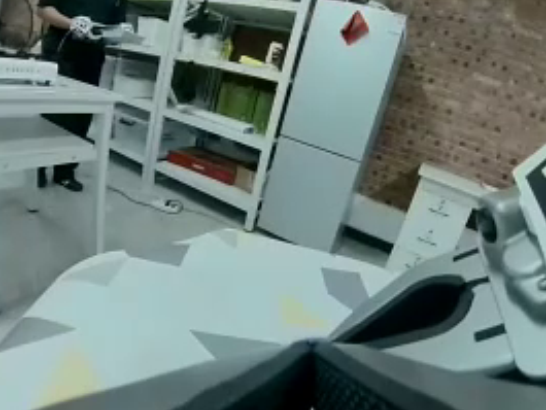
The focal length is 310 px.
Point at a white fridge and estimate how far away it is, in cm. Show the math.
Pixel: (347, 69)
Opposite edges: (286, 110), (373, 135)
Span in pixels = √((373 − 286)² + (135 − 110)²) = 91 px
Actual span ≈ 53.4 cm
Distance from the camera = focal length × actual span ÷ span in pixels = 310 × 53.4 ÷ 91 = 181.9 cm
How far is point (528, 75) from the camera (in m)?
1.80
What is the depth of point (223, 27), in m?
2.48
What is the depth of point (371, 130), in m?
1.74
